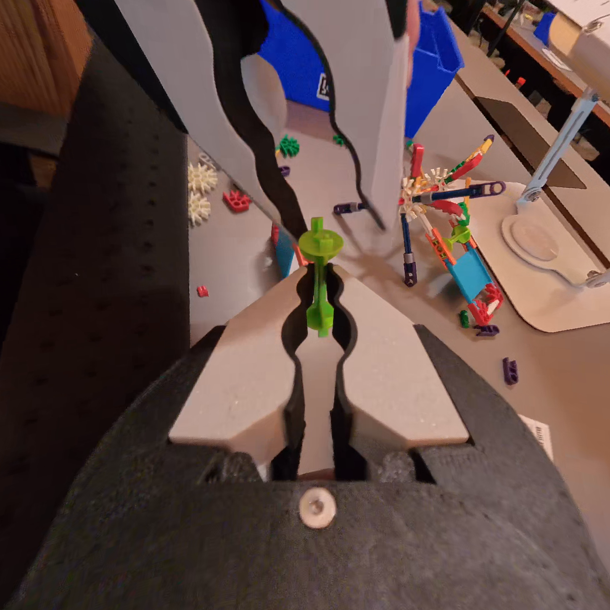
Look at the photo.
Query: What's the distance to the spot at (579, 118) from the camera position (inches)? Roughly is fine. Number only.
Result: 12
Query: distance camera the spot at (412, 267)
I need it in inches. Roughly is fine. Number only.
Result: 11
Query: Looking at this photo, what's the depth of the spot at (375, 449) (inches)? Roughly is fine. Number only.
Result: 3
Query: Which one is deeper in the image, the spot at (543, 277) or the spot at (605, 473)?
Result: spot at (543, 277)
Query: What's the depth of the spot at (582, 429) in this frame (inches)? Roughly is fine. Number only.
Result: 10
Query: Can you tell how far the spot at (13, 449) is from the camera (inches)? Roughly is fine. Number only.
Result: 6
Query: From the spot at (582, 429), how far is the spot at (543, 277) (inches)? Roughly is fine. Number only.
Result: 7
